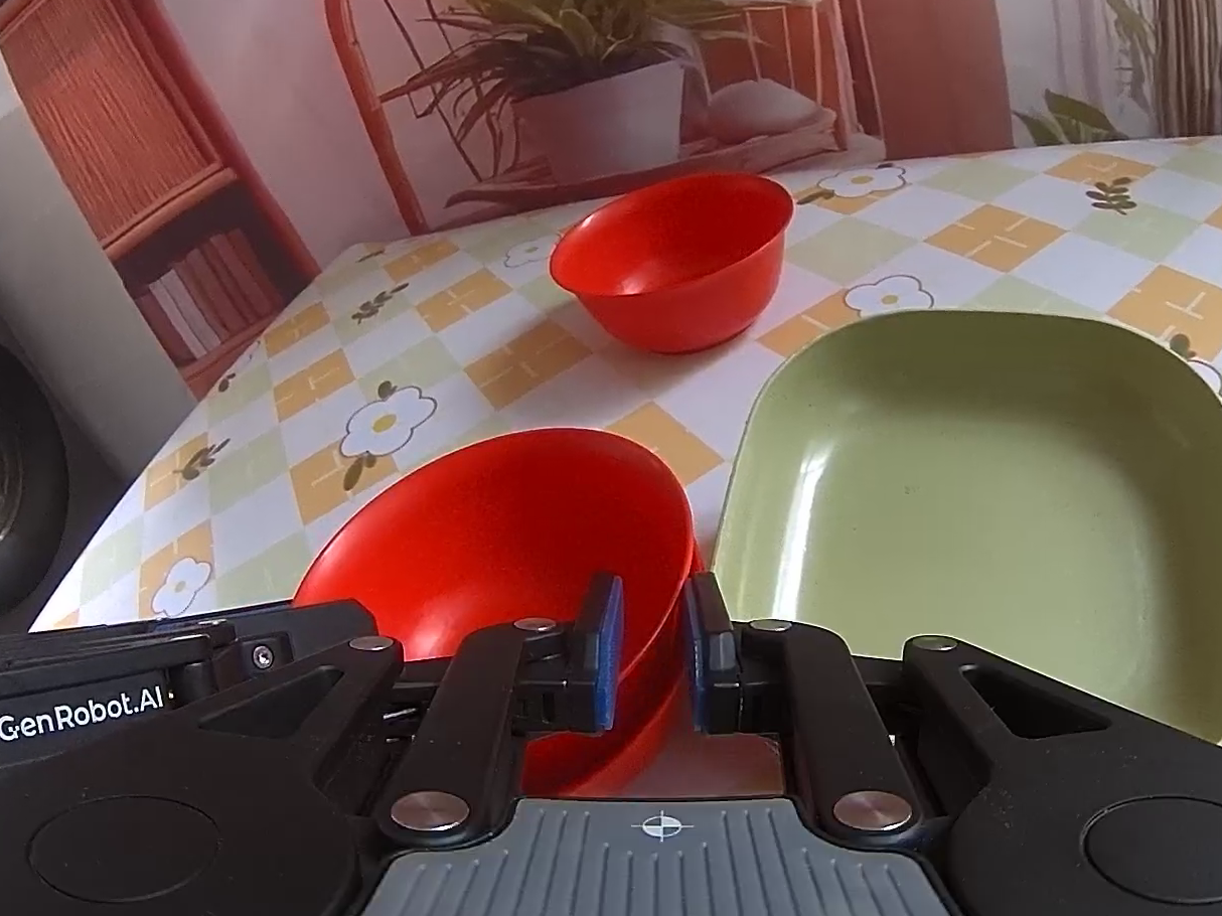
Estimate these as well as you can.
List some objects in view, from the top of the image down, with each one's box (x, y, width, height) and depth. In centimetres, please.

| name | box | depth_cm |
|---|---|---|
| red bowl | [550, 173, 244, 180] | 39.7 |
| red bowl | [295, 429, 401, 367] | 21.3 |

